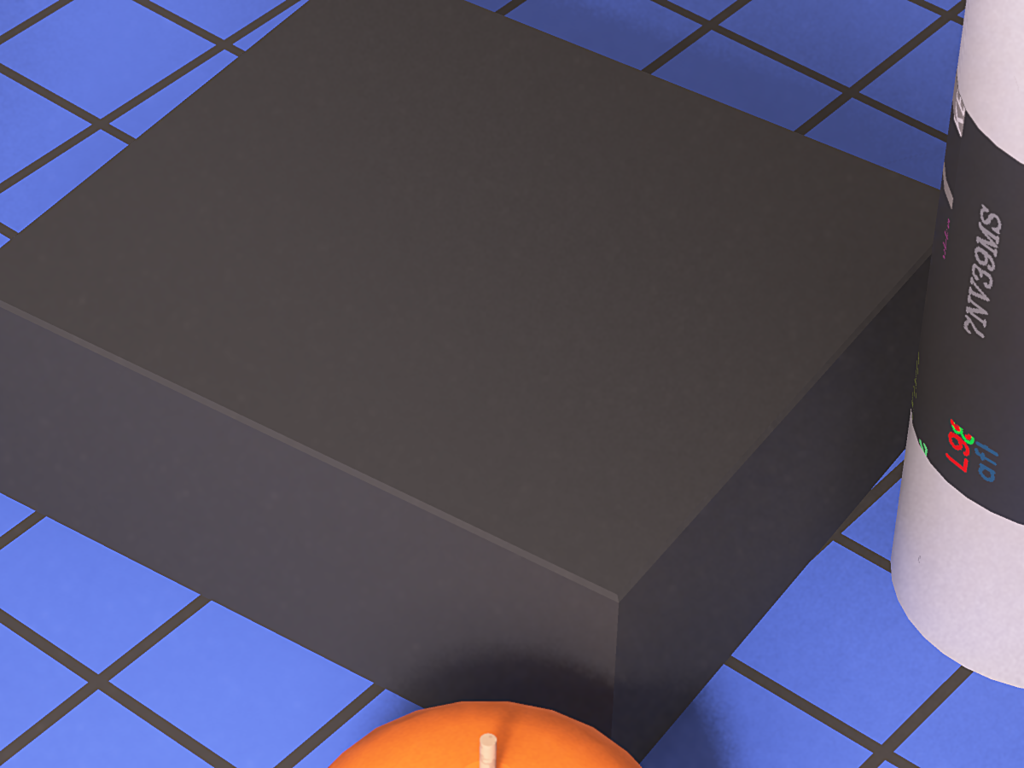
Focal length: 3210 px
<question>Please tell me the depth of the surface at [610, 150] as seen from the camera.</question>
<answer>621 millimeters</answer>
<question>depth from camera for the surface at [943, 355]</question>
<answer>558 millimeters</answer>
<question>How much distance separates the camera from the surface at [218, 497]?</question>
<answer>580 millimeters</answer>
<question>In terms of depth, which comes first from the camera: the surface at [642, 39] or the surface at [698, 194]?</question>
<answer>The surface at [698, 194]</answer>
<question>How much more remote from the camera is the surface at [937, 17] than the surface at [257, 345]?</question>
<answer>169 millimeters</answer>
